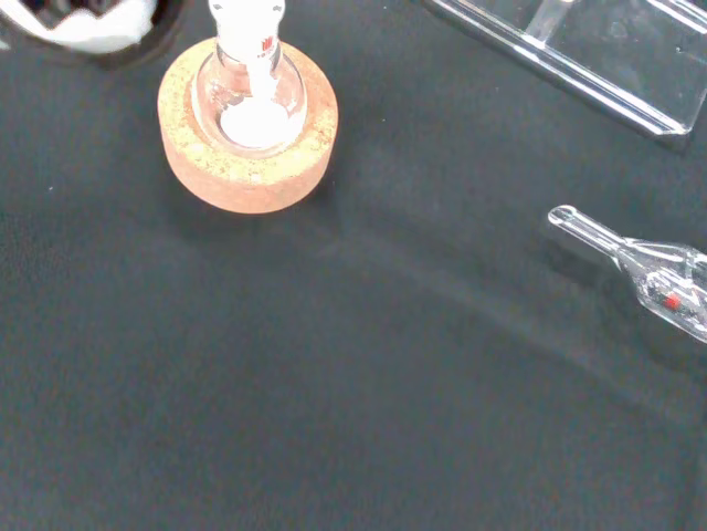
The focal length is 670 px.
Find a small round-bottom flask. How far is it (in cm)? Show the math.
Position in the image: (249, 94)
Edge pixels: (194, 79), (301, 79)
Size in pixels = 301 - 194 = 107 px
Physical size ≈ 4.5 cm
Depth = focal length × physical size / size in pixels = 670 × 4.5 / 107 = 28.2 cm
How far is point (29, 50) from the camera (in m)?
0.321
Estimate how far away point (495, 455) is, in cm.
29.3
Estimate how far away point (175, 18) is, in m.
0.345
